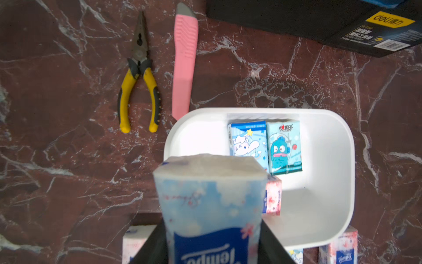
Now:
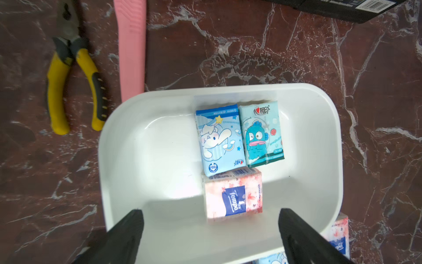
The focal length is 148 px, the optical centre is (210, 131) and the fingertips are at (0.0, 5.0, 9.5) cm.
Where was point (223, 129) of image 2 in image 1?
[252, 140]
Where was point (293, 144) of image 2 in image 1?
[310, 159]
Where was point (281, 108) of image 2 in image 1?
[302, 128]
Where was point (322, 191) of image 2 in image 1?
[334, 204]
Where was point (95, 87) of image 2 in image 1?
[155, 98]
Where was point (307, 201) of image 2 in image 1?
[320, 211]
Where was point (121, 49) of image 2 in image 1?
[176, 70]
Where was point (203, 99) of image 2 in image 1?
[238, 116]
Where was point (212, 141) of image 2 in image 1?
[243, 150]
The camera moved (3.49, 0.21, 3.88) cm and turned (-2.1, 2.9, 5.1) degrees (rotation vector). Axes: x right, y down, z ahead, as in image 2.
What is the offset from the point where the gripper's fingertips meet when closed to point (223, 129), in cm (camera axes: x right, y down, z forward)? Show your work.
Match in image 1: (252, 140)
Lens distortion: small
With the camera's turn undone = (252, 140) rotated by (2.1, -2.9, -5.1) degrees = (244, 131)
Disparity in x = 244 - 223 = 21 px
Pixels from centre = 244 - 210 = 34 px
Depth = (focal length · move right - pixels from centre · move ahead) / disparity = (148 · 3.49 - 34 · 3.88) / 21 = (516.52 - 131.92) / 21 = 384.6 / 21 = 18.3 cm
Right of the camera = (x - centre x) · depth / focal length = (223 - 210) · 18.3 / 148 = 1.6 cm
Down from the camera = (y - centre y) · depth / focal length = (129 - 131) · 18.3 / 148 = -0.2 cm
Offset = (right, down, depth) - fingertips = (1.6, -0.2, 18.3) - (0.0, 5.0, 9.5) = (1.6, -5.2, 8.8) cm
Between the fingers? no
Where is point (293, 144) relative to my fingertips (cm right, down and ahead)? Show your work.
Match in image 1: (310, 159)
Lens distortion: small
With the camera's turn undone = (310, 159) rotated by (2.1, -2.9, -5.1) degrees = (301, 144)
Disparity in x = 301 - 293 = 8 px, too small to triangulate
Depth ≈ 22.4 cm
Right of the camera = (x - centre x) · depth / focal length = (293 - 210) · 22.4 / 148 = 12.6 cm
Down from the camera = (y - centre y) · depth / focal length = (144 - 131) · 22.4 / 148 = 2.0 cm
Offset = (right, down, depth) - fingertips = (12.6, 2.0, 22.4) - (0.0, 5.0, 9.5) = (12.6, -3.0, 12.9) cm
Between the fingers? no
